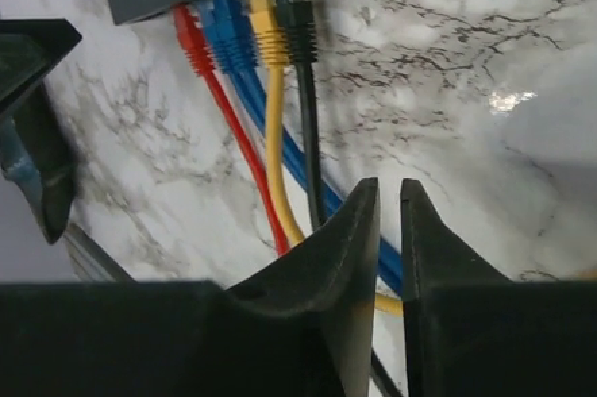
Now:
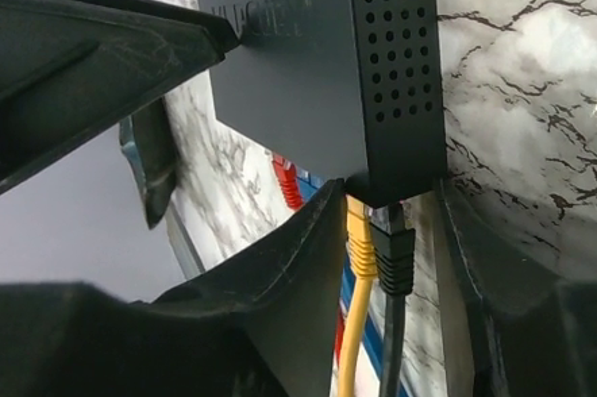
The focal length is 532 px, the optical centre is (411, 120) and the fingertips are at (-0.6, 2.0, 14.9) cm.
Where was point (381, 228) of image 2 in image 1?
out of view
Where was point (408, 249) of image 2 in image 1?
[308, 19]
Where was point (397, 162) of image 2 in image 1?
out of view
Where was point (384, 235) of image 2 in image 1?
[287, 3]
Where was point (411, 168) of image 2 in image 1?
out of view
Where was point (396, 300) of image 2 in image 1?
[305, 67]
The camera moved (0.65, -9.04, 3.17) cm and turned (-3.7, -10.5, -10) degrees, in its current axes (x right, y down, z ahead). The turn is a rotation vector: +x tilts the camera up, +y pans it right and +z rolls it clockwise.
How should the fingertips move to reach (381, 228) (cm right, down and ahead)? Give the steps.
Match in image 1: out of view, so can't triangulate
Depth by eye ≈ 15.4 cm
Right of the camera = (x - centre x) * depth / focal length = (381 - 411) * 15.4 / 532 = -0.9 cm
Down from the camera = (y - centre y) * depth / focal length = (228 - 120) * 15.4 / 532 = 3.1 cm
Offset = (right, down, depth) - fingertips = (-0.9, 3.1, 15.4) - (-0.6, 2.0, 14.9) = (-0.3, 1.1, 0.5) cm
If I closed now, would that point be between the fingertips? maybe
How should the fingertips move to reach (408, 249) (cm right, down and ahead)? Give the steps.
Match in image 1: (308, 19)
Lens distortion: small
Without the rotation = (308, 19) rotated by (3.7, 10.5, 10) degrees = (427, -23)
Parallax in y = -23 - 249 = -272 px
Pixels from centre = -23 - 120 = -143 px
Depth = (focal length * move down - pixels from centre * move ahead) / parallax = (532 * (-9.04) - (-143) * 3.17) / (-272) = (-4809.28 - (-453.31)) / (-272) = -4355.97 / (-272) = 16.0 cm
Right of the camera = (x - centre x) * depth / focal length = (408 - 411) * 16.0 / 532 = -0.1 cm
Down from the camera = (y - centre y) * depth / focal length = (249 - 120) * 16.0 / 532 = 3.9 cm
Offset = (right, down, depth) - fingertips = (-0.1, 3.9, 16.0) - (-0.6, 2.0, 14.9) = (0.5, 1.9, 1.1) cm
If I closed now, would that point be between the fingertips? no
